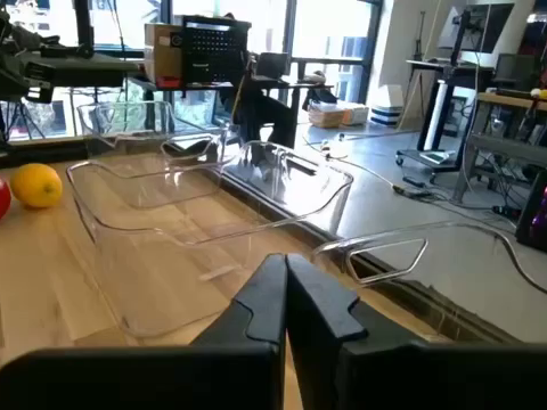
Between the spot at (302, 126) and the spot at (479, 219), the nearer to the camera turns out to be the spot at (479, 219).
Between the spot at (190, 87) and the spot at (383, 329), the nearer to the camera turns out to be the spot at (383, 329).
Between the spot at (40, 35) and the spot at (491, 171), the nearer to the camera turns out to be the spot at (40, 35).
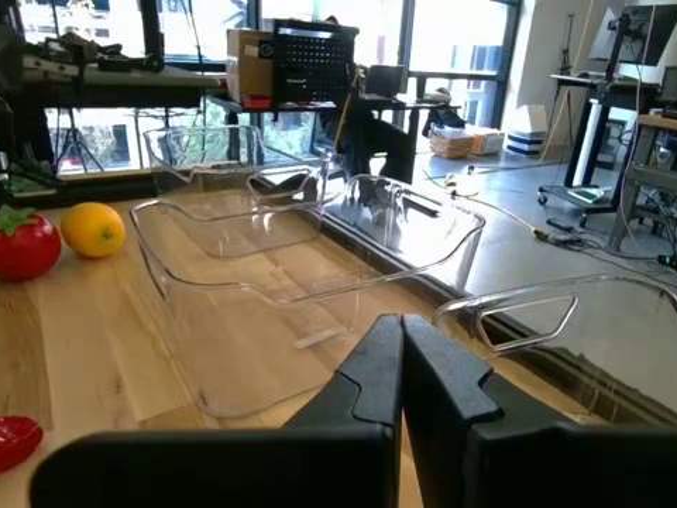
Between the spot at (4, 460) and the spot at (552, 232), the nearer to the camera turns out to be the spot at (4, 460).
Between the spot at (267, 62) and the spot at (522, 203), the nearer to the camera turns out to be the spot at (267, 62).
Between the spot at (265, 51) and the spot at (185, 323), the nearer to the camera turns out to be the spot at (185, 323).
